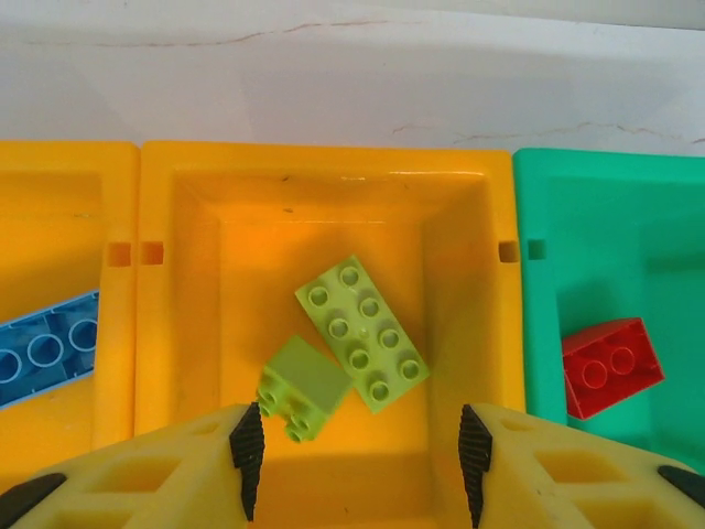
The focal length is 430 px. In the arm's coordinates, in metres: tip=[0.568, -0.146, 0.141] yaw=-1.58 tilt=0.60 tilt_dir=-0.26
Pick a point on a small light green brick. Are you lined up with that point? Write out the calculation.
Small light green brick: pixel (300, 386)
Spot straight below the gripper: (328, 378)
Gap right in the picture ≈ -0.011 m
Gap up in the picture ≈ -0.002 m
Picture right, in the arm's axes = (cos(yaw), sin(yaw)) = (cos(-1.58), sin(-1.58)) = (-0.009, -1.000)
Picture up, in the arm's axes = (-sin(yaw), cos(yaw)) = (1.000, -0.009)
Move = gap right × picture right + gap up × picture up = -0.011 × (-0.009, -1.000) + (-0.002) × (1.000, -0.009) = (-0.002, 0.011) m
Goal = tip + move = (0.568, -0.146) + (-0.002, 0.011) = (0.566, -0.135) m
Distance to move = √((-0.002)² + 0.011²) = 0.011 m
Lined up (within 0.02 m)? 0.011 < 0.02, so yes
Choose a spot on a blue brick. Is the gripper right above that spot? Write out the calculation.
Blue brick: pixel (44, 351)
Spot straight below the gripper: (328, 378)
Gap right in the picture ≈ -0.113 m
Gap up in the picture ≈ 0.012 m
Picture right, in the arm's axes = (cos(yaw), sin(yaw)) = (cos(-1.58), sin(-1.58)) = (-0.009, -1.000)
Picture up, in the arm's axes = (-sin(yaw), cos(yaw)) = (1.000, -0.009)
Move = gap right × picture right + gap up × picture up = -0.113 × (-0.009, -1.000) + 0.012 × (1.000, -0.009) = (0.013, 0.113) m
Goal = tip + move = (0.568, -0.146) + (0.013, 0.113) = (0.581, -0.033) m
Distance to move = √(0.013² + 0.113²) = 0.114 m
Lined up (within 0.02 m)? 0.114 ≥ 0.02, so no
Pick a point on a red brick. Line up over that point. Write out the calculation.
Red brick: pixel (611, 366)
Spot straight below the gripper: (328, 378)
Gap right in the picture ≈ 0.134 m
Gap up in the picture ≈ -0.001 m
Picture right, in the arm's axes = (cos(yaw), sin(yaw)) = (cos(-1.58), sin(-1.58)) = (-0.009, -1.000)
Picture up, in the arm's axes = (-sin(yaw), cos(yaw)) = (1.000, -0.009)
Move = gap right × picture right + gap up × picture up = 0.134 × (-0.009, -1.000) + (-0.001) × (1.000, -0.009) = (-0.002, -0.134) m
Goal = tip + move = (0.568, -0.146) + (-0.002, -0.134) = (0.566, -0.280) m
Distance to move = √((-0.002)² + (-0.134)²) = 0.134 m
Already lined up (within 0.02 m)? 0.134 ≥ 0.02, so no
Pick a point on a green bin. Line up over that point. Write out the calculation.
Green bin: pixel (617, 209)
Spot straight below the gripper: (328, 378)
Gap right in the picture ≈ 0.125 m
Gap up in the picture ≈ 0.068 m
Picture right, in the arm's axes = (cos(yaw), sin(yaw)) = (cos(-1.58), sin(-1.58)) = (-0.009, -1.000)
Picture up, in the arm's axes = (-sin(yaw), cos(yaw)) = (1.000, -0.009)
Move = gap right × picture right + gap up × picture up = 0.125 × (-0.009, -1.000) + 0.068 × (1.000, -0.009) = (0.067, -0.126) m
Goal = tip + move = (0.568, -0.146) + (0.067, -0.126) = (0.635, -0.272) m
Distance to move = √(0.067² + (-0.126)²) = 0.143 m
Already lined up (within 0.02 m)? 0.143 ≥ 0.02, so no
